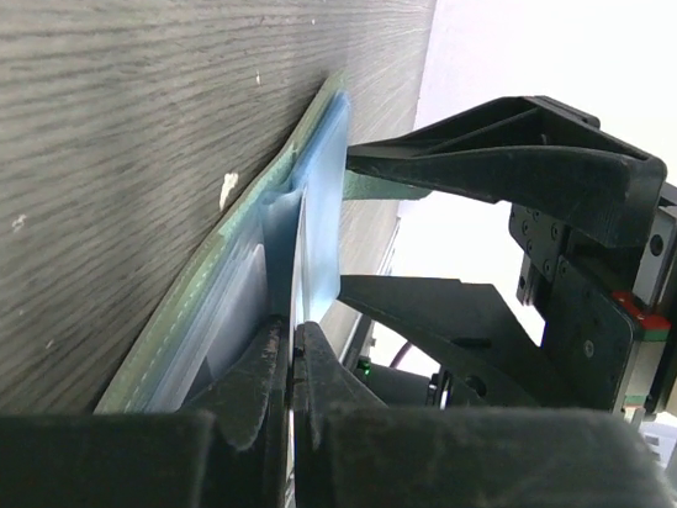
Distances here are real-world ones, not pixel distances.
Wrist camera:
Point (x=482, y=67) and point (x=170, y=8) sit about 56.1 centimeters from each other.
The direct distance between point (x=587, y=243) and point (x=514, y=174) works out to 4.4 centimeters.
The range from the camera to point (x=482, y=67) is 58.9 centimeters.
